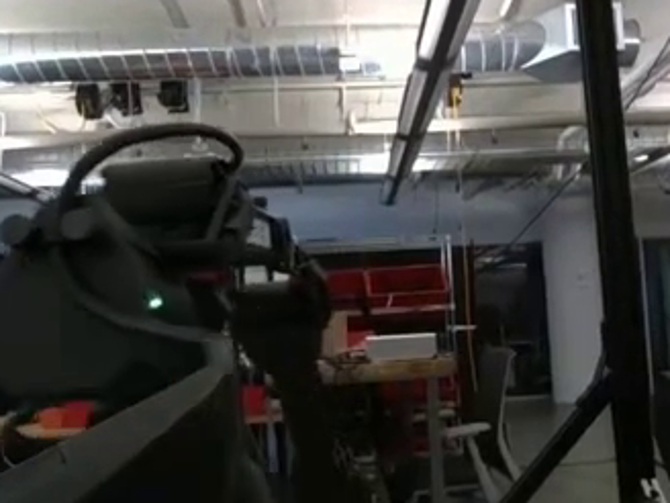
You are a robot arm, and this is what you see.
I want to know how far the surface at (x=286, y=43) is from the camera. Looks like 3.600 meters.
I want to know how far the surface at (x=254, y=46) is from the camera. Looks like 3.604 meters.
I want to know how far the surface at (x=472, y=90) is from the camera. Looks like 4.539 meters.
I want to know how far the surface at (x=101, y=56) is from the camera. Looks like 3.614 meters.
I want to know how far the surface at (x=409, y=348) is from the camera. Looks like 2.749 meters.
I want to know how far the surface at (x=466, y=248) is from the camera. Looks like 4.867 meters.
